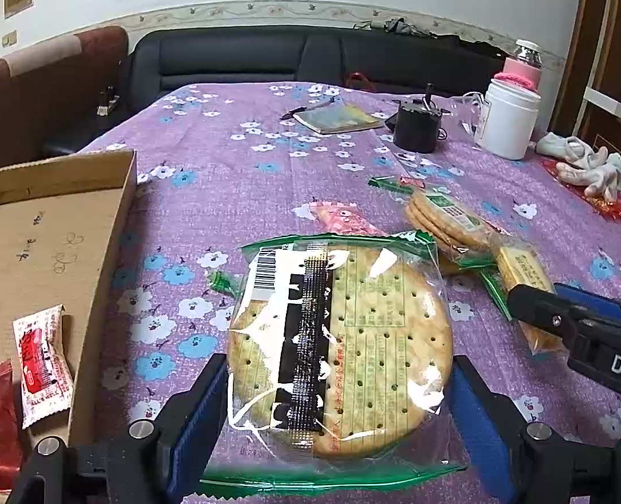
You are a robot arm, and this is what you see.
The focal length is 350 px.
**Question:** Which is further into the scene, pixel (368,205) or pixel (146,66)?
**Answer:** Pixel (146,66).

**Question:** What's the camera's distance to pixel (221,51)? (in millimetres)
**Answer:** About 1289 mm.

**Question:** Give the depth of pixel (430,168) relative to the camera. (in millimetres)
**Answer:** About 369 mm.

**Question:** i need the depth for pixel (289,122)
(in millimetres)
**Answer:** About 475 mm.

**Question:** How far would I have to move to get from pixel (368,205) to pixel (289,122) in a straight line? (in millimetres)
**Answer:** About 241 mm.

